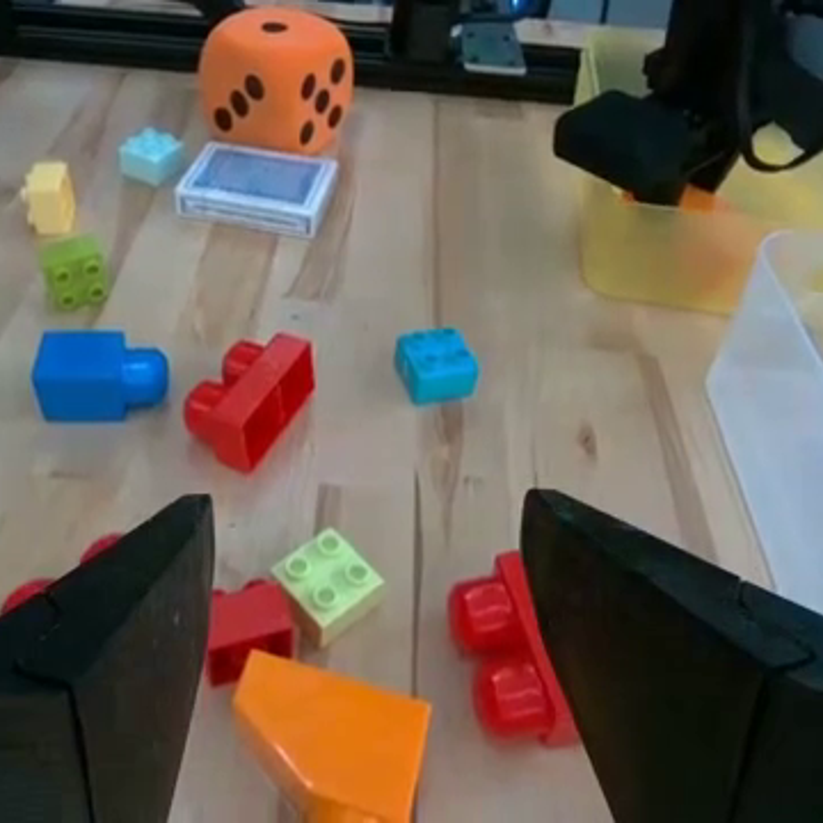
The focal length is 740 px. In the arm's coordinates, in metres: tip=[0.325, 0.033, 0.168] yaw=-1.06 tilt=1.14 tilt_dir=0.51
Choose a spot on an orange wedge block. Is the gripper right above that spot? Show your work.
Orange wedge block: at (330, 732)
Where the gripper would land: below the picture
Gap right in the picture ≈ -0.006 m
Gap up in the picture ≈ 0.028 m
Picture right, in the arm's axes = (cos(yaw), sin(yaw)) = (cos(-1.06), sin(-1.06)) = (0.489, -0.872)
Picture up, in the arm's axes = (-sin(yaw), cos(yaw)) = (0.872, 0.489)
Move = gap right · picture right + gap up · picture up = -0.006 · (0.489, -0.872) + 0.028 · (0.872, 0.489) = (0.021, 0.019) m
New position = tip + move = (0.325, 0.033) + (0.021, 0.019) = (0.346, 0.052) m
Distance to move = √(0.021² + 0.019²) = 0.028 m
Lined up (within 0.02 m)? 0.028 ≥ 0.02, so no
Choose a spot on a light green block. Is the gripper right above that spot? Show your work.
Light green block: at (330, 584)
Where the gripper would land: below the picture
Gap right in the picture ≈ -0.005 m
Gap up in the picture ≈ 0.088 m
Picture right, in the arm's axes = (cos(yaw), sin(yaw)) = (cos(-1.06), sin(-1.06)) = (0.489, -0.872)
Picture up, in the arm's axes = (-sin(yaw), cos(yaw)) = (0.872, 0.489)
Move = gap right · picture right + gap up · picture up = -0.005 · (0.489, -0.872) + 0.088 · (0.872, 0.489) = (0.074, 0.047) m
New position = tip + move = (0.325, 0.033) + (0.074, 0.047) = (0.399, 0.080) m
Distance to move = √(0.074² + 0.047²) = 0.088 m
Lined up (within 0.02 m)? 0.088 ≥ 0.02, so no
